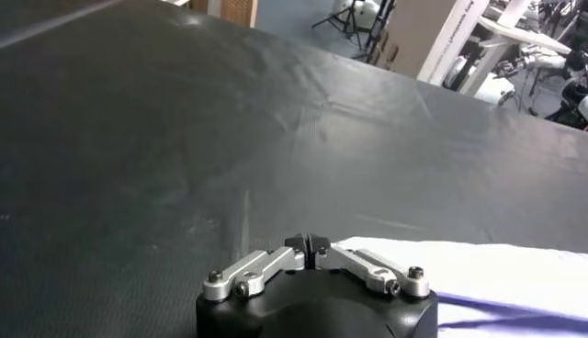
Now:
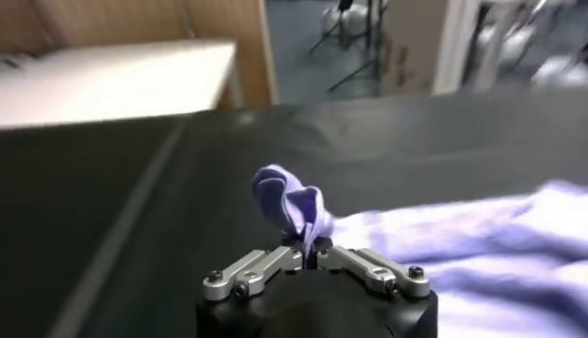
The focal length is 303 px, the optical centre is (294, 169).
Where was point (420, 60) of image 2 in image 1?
[406, 63]
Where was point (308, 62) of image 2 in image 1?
[306, 35]
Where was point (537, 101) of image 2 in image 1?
[483, 113]
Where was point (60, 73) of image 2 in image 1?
out of view
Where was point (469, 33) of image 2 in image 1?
[457, 52]
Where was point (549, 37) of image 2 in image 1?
[524, 98]
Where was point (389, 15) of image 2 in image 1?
[393, 15]
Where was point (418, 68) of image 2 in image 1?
[401, 71]
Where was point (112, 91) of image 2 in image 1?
out of view
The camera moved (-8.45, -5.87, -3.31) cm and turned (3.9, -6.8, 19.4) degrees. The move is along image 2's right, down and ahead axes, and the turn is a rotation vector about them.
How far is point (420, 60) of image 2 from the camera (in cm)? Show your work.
Match in image 1: (406, 63)
Lens distortion: small
Without the rotation = (406, 63) rotated by (-3.9, 6.8, -19.4) degrees = (405, 44)
Parallax in y = 44 - 60 = -16 px
Pixels from centre = 44 - 169 = -125 px
Depth = (focal length × move down - pixels from centre × move ahead) / parallax = (303 × (-5.87) - (-125) × (-3.31)) / (-16) = (-1778.61 - 413.75) / (-16) = -2192.36 / (-16) = 137.0 cm
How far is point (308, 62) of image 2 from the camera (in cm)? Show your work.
Match in image 1: (306, 35)
Lens distortion: small
Without the rotation = (306, 35) rotated by (-3.9, 6.8, -19.4) degrees = (300, 56)
Parallax in x = 300 - 308 = -8 px, too small to triangulate
Depth ≈ 300.9 cm
